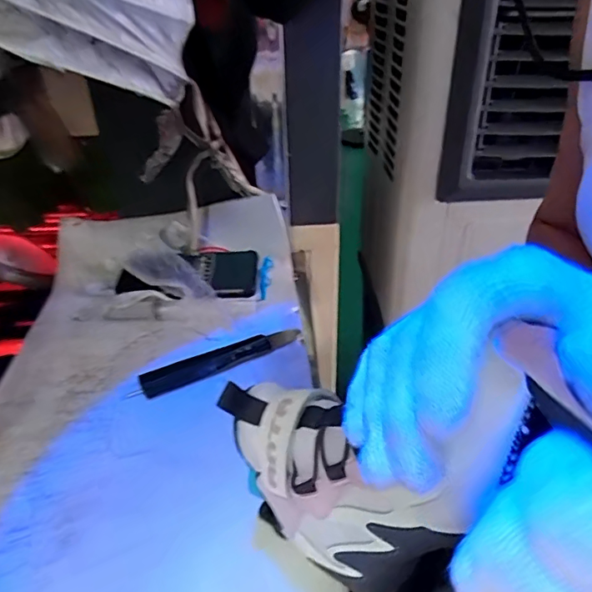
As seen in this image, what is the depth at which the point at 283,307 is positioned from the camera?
1.924ft

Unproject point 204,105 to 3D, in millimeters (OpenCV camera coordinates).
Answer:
(-95, -198, 522)

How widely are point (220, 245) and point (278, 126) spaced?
16.5 centimetres

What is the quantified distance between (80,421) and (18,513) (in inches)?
3.54

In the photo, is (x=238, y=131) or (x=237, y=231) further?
(x=237, y=231)

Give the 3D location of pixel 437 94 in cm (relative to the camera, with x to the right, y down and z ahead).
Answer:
(19.5, -27.8, 69.4)

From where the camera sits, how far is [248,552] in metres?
0.342

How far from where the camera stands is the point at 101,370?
0.499 meters

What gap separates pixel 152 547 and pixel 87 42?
0.374 meters

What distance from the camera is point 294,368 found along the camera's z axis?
0.498 m

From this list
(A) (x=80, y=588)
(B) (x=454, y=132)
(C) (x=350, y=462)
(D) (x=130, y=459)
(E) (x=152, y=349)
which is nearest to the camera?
(C) (x=350, y=462)

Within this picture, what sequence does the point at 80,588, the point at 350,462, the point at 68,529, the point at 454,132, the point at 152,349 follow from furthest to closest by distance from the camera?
the point at 454,132 > the point at 152,349 > the point at 68,529 > the point at 80,588 > the point at 350,462

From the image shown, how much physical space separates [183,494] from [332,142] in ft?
1.542

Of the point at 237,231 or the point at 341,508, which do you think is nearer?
the point at 341,508

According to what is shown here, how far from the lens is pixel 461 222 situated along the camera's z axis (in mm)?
783

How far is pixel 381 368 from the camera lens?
0.216 metres

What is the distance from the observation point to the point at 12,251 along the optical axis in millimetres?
675

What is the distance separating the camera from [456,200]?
75.9 centimetres

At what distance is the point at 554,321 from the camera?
0.672ft

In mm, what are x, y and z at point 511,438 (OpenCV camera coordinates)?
(75, 50, 175)

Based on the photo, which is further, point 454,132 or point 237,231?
point 454,132

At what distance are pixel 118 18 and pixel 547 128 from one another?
0.584 m

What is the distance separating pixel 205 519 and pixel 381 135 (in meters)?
0.749
